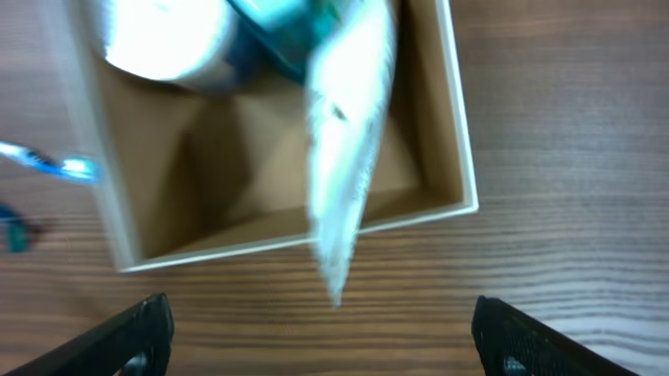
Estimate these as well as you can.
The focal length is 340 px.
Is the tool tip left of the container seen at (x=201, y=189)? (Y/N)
N.

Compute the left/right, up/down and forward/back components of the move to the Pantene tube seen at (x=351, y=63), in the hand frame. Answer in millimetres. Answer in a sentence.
My fingers reach the Pantene tube seen at (x=351, y=63) once I move 8 millimetres right, 60 millimetres up and 75 millimetres forward.

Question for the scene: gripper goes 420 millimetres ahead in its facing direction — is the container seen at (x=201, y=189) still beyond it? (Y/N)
N.

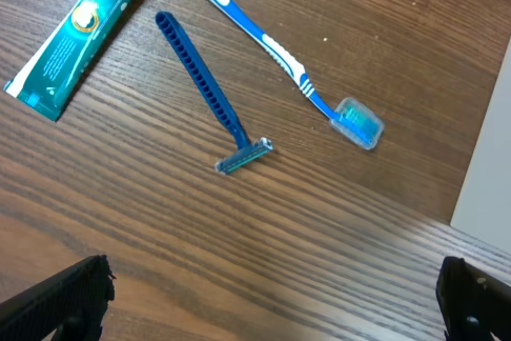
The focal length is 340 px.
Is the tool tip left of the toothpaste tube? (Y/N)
N.

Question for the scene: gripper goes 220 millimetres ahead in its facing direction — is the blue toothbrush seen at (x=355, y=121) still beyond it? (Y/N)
N.

